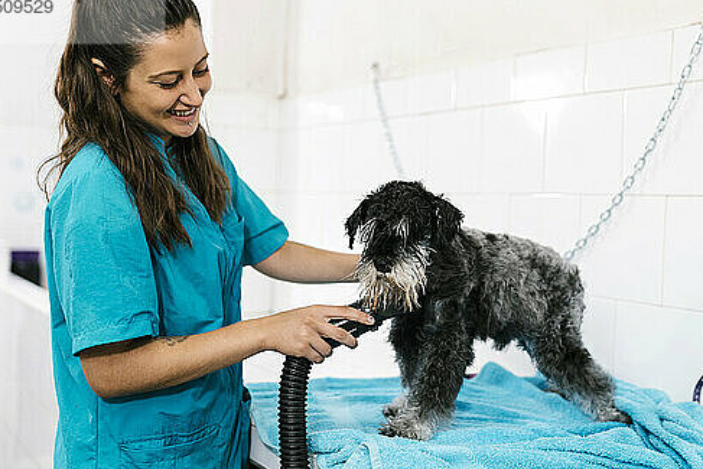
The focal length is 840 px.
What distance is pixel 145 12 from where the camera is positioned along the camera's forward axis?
1.05 m

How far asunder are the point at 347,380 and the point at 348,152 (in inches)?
35.7

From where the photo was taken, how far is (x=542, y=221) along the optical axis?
5.36 ft

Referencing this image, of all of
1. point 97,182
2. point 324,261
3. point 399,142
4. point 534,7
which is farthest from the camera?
point 399,142

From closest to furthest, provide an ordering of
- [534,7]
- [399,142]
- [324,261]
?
[324,261] < [534,7] < [399,142]

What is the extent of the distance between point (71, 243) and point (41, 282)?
2088 millimetres

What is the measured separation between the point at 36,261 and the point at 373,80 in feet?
4.92

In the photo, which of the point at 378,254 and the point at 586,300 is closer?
the point at 378,254

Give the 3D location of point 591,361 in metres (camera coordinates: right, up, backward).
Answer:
(0.35, -0.19, -1.22)

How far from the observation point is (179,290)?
1071mm

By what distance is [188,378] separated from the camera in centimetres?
102

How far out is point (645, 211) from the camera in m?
1.43

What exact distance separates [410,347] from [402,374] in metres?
0.06

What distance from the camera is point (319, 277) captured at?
135 cm

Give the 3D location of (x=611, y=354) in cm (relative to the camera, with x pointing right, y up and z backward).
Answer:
(47, -22, -150)

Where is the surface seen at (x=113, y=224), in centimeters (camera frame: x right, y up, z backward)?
(-28, 1, -99)

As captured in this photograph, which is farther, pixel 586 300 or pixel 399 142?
pixel 399 142

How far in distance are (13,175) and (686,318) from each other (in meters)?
2.40

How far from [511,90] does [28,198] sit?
6.49 ft

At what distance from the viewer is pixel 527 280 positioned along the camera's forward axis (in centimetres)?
117

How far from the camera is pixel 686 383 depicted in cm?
137

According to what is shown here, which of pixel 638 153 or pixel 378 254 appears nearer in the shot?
pixel 378 254

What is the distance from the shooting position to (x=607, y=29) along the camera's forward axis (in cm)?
150
